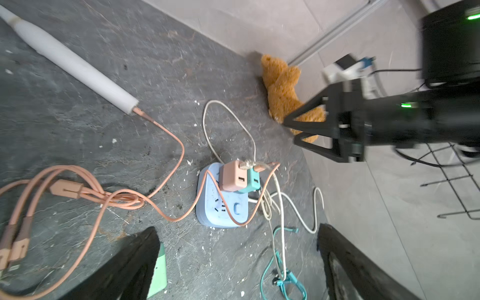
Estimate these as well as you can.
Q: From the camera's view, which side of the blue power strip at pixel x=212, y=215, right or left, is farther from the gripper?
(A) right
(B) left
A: B
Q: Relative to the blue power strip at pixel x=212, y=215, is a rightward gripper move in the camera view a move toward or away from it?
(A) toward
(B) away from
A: B
